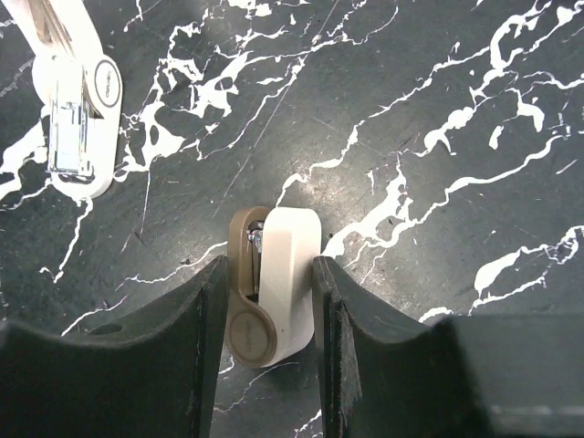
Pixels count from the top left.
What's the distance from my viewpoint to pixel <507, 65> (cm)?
The camera sees pixel <507, 65> at a depth of 17.2 centimetres.

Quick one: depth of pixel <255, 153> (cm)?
The camera sees pixel <255, 153> at a depth of 17.5 centimetres.

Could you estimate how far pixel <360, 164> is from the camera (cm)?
From the viewpoint of this photo, pixel <360, 164> is 17.3 centimetres away.

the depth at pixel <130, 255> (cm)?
Pixel <130, 255> lies at roughly 17.7 centimetres from the camera.

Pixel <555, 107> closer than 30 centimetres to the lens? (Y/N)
Y

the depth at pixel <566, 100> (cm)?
From the lens, pixel <566, 100> is about 17.0 centimetres away.

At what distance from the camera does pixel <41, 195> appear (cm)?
The range from the camera to pixel <41, 195> is 17.9 centimetres.

